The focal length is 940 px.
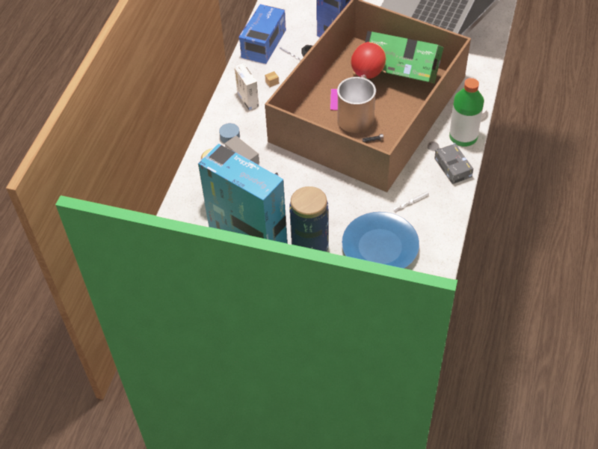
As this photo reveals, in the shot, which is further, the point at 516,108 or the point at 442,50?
the point at 516,108

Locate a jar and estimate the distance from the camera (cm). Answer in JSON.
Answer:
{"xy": [309, 218], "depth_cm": 180.2}

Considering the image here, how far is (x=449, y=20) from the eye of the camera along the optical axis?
2319 mm

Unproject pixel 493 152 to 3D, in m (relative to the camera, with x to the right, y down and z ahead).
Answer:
(0.634, -0.235, 3.069)

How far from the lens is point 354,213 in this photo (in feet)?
6.49

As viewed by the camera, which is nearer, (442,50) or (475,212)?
(442,50)

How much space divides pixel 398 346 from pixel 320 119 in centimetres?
72.0

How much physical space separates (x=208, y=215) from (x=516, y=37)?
1.91 meters

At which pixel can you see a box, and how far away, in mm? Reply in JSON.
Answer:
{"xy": [242, 196], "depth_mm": 1749}

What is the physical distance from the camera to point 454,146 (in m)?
2.05

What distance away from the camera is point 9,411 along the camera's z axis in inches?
100.55

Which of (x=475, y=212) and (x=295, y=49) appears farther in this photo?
(x=475, y=212)

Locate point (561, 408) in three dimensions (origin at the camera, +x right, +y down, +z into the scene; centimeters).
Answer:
(70.0, 49.1, 251.2)

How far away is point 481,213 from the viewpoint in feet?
9.57

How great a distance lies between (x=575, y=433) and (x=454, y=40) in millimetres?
1082

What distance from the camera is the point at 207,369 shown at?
1859 millimetres

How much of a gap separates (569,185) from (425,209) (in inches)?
45.65

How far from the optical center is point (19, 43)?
3.45m

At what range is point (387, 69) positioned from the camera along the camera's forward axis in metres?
2.16
